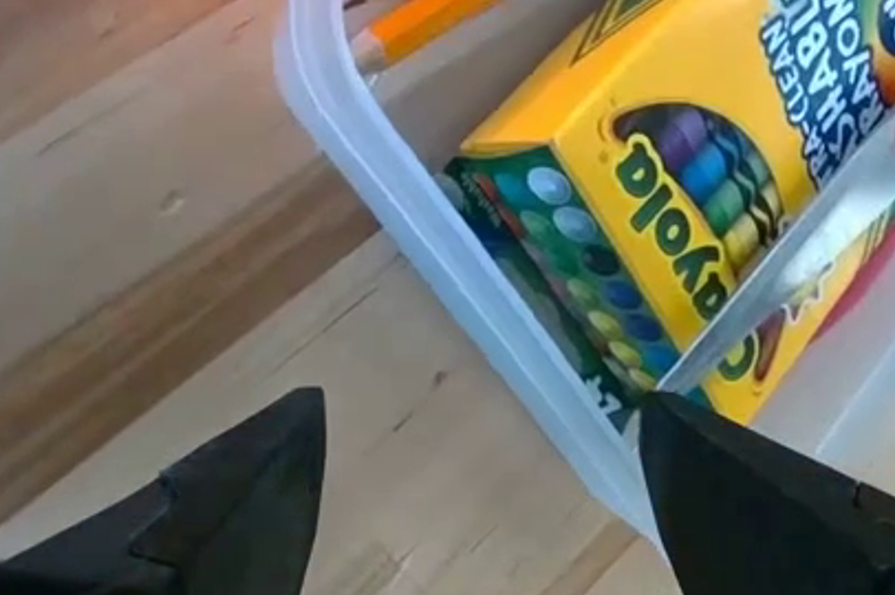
Sliding the yellow-green crayon pack seen at (655, 153) straight sideways out of the frame, which way is the shorter trip, left or right? Answer: right
Should a rope on the yellow-green crayon pack seen at (655, 153) be pulled rightwards to centre it in the frame? Answer: no
